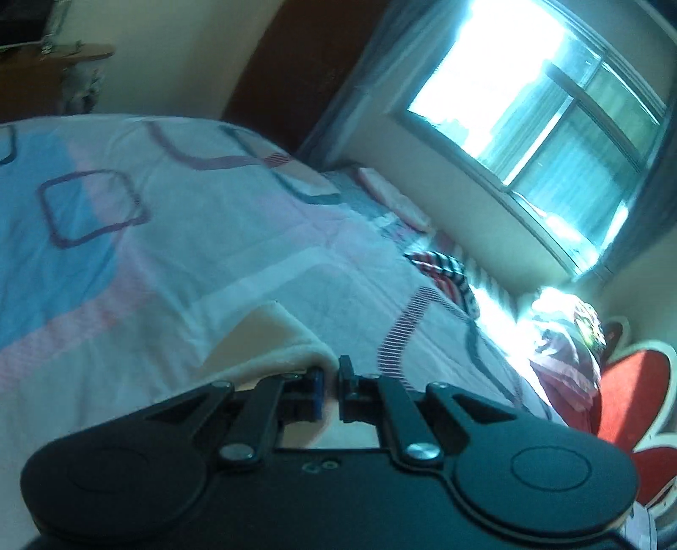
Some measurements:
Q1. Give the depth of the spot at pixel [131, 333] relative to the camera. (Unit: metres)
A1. 0.183 m

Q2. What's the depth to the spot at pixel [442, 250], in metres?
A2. 1.615 m

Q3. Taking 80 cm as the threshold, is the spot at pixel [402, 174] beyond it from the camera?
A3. Yes

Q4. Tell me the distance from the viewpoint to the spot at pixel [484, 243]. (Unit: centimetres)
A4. 183.5 cm

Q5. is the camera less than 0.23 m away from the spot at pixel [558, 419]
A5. No

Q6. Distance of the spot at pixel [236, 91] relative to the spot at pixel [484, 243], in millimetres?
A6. 2237 mm

